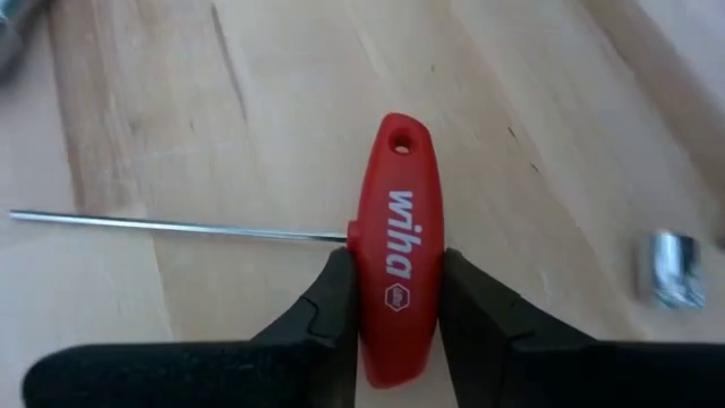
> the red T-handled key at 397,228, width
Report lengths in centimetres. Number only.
2.5
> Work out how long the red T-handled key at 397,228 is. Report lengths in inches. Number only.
3.0
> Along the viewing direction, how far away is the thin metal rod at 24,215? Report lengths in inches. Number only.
4.0
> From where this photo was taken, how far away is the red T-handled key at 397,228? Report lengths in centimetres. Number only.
9.7
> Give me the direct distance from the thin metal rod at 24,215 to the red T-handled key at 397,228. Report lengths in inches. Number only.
4.1
